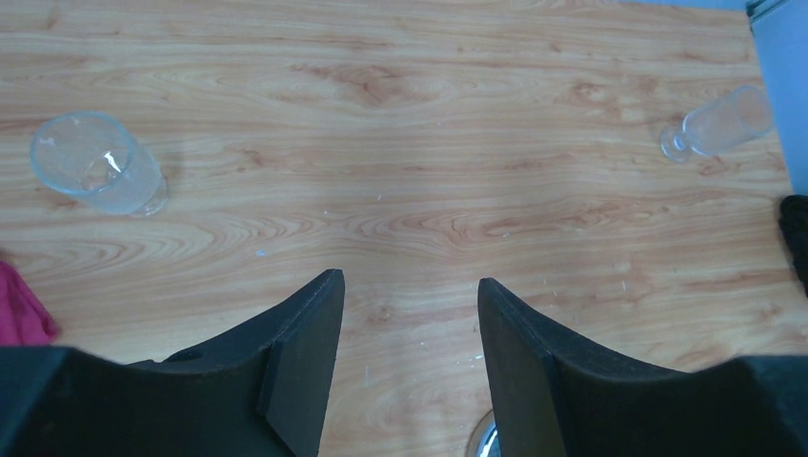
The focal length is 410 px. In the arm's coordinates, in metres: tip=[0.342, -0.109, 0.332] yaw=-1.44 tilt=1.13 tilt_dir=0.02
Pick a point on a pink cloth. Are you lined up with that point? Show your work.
Pink cloth: at (29, 328)
Spot straight below the gripper: (341, 317)
Gap right in the image ≈ -0.276 m
Gap up in the image ≈ -0.021 m
Image right, in the arm's axes = (cos(yaw), sin(yaw)) = (cos(-1.44), sin(-1.44)) = (0.130, -0.991)
Image up, in the arm's axes = (-sin(yaw), cos(yaw)) = (0.991, 0.130)
Move = gap right × image right + gap up × image up = -0.276 × (0.130, -0.991) + (-0.021) × (0.991, 0.130) = (-0.057, 0.271) m
Target = tip + move = (0.342, -0.109) + (-0.057, 0.271) = (0.285, 0.162) m
Length of the move = √((-0.057)² + 0.271²) = 0.277 m
Lined up (within 0.02 m)? 0.277 ≥ 0.02, so no
